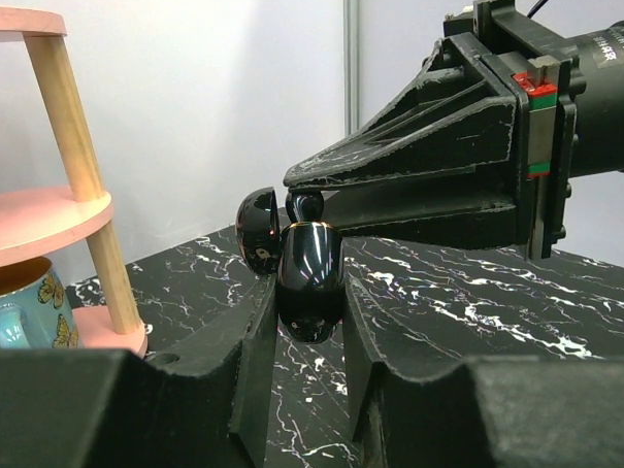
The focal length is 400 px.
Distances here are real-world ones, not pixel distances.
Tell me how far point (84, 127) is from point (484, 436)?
0.440 metres

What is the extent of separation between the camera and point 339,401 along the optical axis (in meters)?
0.401

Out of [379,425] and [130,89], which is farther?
[130,89]

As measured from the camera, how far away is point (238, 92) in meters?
0.757

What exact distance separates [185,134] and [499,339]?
58.8 cm

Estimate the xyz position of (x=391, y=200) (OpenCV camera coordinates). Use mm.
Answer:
(31, -13, 158)

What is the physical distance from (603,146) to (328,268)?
11.5 centimetres

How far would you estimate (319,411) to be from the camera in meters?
0.392

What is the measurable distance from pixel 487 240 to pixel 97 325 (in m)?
0.481

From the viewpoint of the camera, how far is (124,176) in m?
0.657

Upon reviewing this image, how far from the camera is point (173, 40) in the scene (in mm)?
649

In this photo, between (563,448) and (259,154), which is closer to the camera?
(563,448)

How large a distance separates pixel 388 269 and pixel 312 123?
42.8 cm

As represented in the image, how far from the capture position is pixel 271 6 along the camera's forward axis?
2.474 feet

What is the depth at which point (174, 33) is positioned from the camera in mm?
647

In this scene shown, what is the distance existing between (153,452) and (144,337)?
0.473 meters

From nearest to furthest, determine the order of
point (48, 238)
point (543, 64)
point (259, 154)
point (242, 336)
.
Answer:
point (242, 336) → point (543, 64) → point (48, 238) → point (259, 154)

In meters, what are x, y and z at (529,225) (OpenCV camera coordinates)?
(0.080, -0.003, 0.146)

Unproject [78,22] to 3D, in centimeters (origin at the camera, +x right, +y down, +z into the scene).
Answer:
(-32.3, -29.4, 55.5)

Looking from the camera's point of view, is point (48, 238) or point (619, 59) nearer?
point (619, 59)

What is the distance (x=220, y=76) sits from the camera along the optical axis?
28.49 inches

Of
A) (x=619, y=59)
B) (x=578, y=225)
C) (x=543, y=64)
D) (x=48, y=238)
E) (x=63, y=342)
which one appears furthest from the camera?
(x=578, y=225)

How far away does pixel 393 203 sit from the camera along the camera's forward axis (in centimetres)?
15.6
